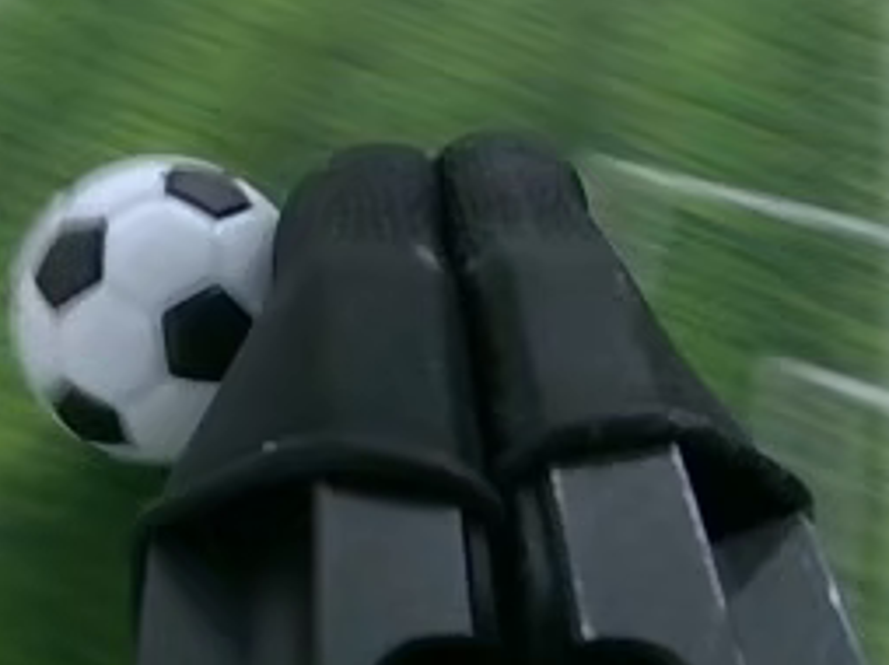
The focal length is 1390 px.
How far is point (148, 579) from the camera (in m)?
0.064
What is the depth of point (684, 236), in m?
0.137
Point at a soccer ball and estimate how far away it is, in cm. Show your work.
Location: (141, 271)
Edge pixels: (61, 421), (205, 161)
Span in the image = sqrt((205 - 61)**2 + (421 - 161)**2) = 297 px
Real span ~ 2.2 cm
Depth = focal length * real span / span in the image = 1390 * 2.2 / 297 = 10.3 cm
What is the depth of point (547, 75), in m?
0.153
